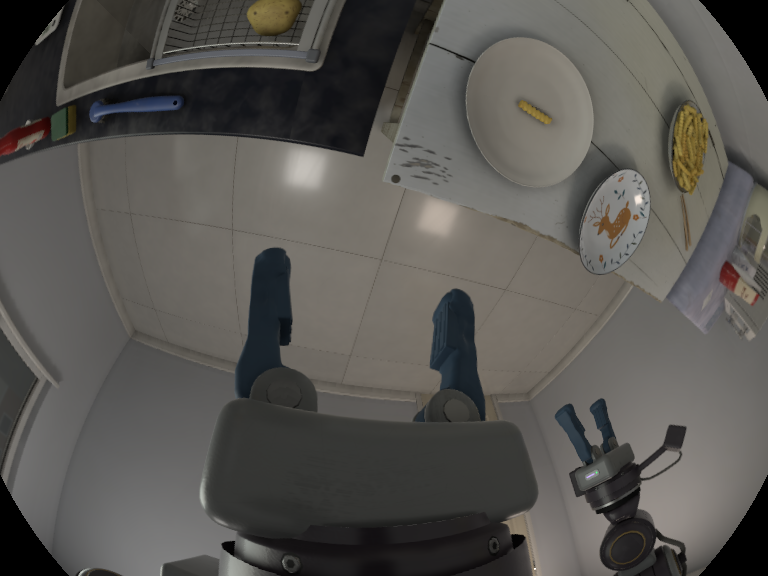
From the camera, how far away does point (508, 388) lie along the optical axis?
2.28 meters

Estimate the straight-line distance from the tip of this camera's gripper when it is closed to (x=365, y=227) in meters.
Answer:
1.12

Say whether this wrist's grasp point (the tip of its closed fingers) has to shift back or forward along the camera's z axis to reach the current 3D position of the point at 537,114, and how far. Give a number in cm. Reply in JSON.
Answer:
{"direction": "forward", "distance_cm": 10.3}

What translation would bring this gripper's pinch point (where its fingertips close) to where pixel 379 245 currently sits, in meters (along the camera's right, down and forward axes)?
(-0.014, -0.210, 1.139)

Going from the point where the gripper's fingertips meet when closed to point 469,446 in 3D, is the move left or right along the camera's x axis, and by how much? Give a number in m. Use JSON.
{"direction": "right", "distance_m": 0.026}

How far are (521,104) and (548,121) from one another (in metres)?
0.04

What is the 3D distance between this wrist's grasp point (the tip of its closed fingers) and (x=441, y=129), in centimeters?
24.0

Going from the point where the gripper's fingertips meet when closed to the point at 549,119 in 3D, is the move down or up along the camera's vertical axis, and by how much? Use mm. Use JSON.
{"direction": "up", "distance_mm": 212}

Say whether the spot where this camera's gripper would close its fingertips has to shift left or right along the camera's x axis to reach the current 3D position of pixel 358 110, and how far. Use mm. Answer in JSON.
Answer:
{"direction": "left", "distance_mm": 26}

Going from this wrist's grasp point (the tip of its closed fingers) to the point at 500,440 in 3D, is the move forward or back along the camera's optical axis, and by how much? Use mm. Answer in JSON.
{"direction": "back", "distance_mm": 74}

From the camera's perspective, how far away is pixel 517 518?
4.161 ft

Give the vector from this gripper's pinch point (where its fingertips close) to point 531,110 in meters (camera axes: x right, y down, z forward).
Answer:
(0.187, -0.214, 0.101)

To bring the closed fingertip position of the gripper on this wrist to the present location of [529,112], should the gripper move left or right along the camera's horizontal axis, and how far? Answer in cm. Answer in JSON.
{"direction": "right", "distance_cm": 18.5}

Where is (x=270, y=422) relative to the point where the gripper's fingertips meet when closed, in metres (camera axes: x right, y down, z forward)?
(-0.013, 0.025, -0.084)

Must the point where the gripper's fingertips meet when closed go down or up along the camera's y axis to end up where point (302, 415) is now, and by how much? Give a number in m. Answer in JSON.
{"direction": "down", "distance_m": 0.025}

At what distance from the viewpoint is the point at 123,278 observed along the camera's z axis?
1239 mm

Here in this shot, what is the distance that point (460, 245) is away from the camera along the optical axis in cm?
128.2

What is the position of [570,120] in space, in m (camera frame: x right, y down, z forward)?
(0.250, -0.225, 0.229)
